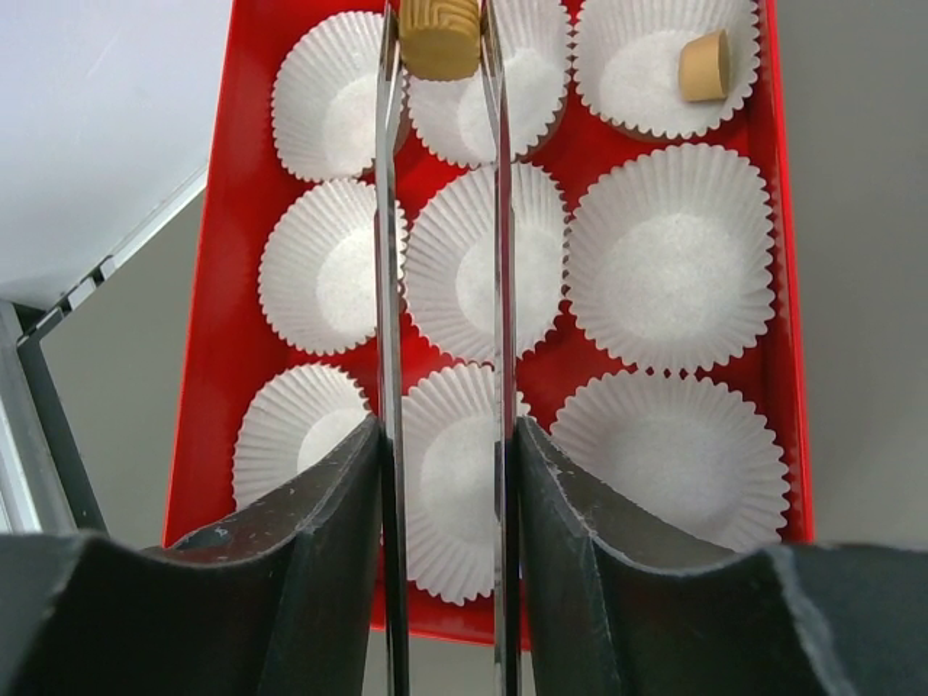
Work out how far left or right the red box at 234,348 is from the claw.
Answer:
left: 8.8 centimeters
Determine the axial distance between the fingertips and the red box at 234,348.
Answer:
6.7 centimeters
